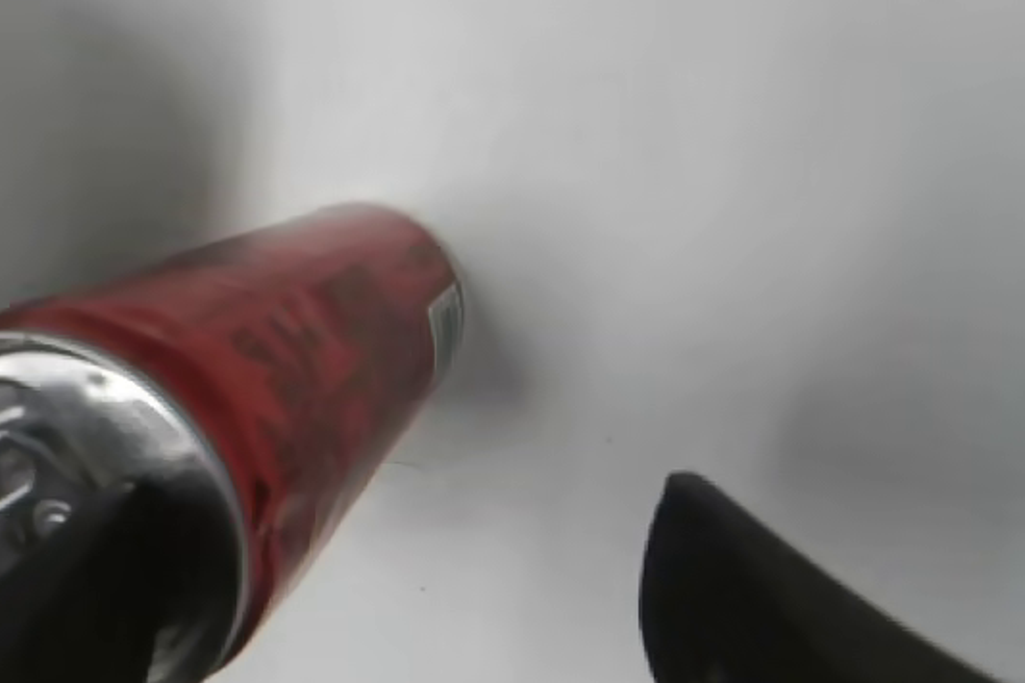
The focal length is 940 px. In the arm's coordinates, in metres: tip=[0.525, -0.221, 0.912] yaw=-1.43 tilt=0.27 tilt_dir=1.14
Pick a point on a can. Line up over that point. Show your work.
Can: pixel (249, 372)
Spot straight below the gripper: (511, 328)
Offset right in the image ≈ -0.022 m
Offset up in the image ≈ 0.023 m, ignoring height (the point only appears below the landing spot because of the viewpoint)
Image right, in the arm's axes = (cos(yaw), sin(yaw)) = (cos(-1.43), sin(-1.43)) = (0.140, -0.990)
Image up, in the arm's axes = (-sin(yaw), cos(yaw)) = (0.990, 0.140)
Move = offset right × image right + offset up × image up = -0.022 × (0.140, -0.990) + 0.023 × (0.990, 0.140) = (0.020, 0.025) m
Target = tip + move = (0.525, -0.221) + (0.020, 0.025) = (0.545, -0.196) m
Distance to move = √(0.020² + 0.025²) = 0.032 m
Already lined up (within 0.02 m)? 0.032 ≥ 0.02, so no
